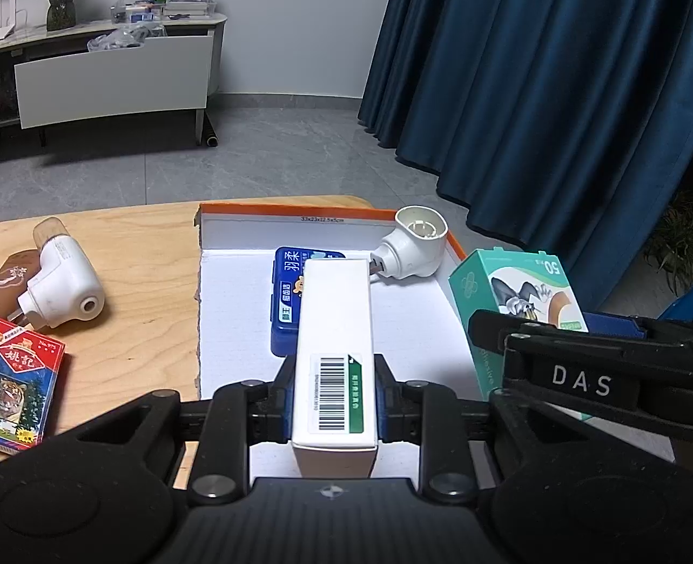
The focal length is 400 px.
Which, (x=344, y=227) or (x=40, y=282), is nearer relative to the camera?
(x=40, y=282)

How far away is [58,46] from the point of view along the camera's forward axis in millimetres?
810

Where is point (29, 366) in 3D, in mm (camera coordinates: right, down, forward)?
(-207, 57, 200)

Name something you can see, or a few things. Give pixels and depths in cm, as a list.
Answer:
- pale wooden table [142,250]: 33.4 cm
- tiger [12,387]: 18.2 cm
- barcode label [338,395]: 11.6 cm

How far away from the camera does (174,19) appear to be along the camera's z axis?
97.8cm

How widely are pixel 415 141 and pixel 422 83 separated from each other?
0.23 m

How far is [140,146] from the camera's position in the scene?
1.21m

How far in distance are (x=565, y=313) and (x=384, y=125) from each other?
1495mm

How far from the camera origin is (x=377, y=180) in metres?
1.37

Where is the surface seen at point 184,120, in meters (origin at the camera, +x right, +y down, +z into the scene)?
(-0.635, -0.634, 1.402)

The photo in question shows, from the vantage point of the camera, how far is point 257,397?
10.7 centimetres

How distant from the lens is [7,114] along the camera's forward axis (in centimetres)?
87.2

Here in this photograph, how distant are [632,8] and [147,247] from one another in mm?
1140

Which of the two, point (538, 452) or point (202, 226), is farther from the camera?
point (202, 226)

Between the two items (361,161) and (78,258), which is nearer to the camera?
(78,258)

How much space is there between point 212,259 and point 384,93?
4.687 feet

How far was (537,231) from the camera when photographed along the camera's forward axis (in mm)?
1093

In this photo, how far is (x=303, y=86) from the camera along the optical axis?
162.4cm
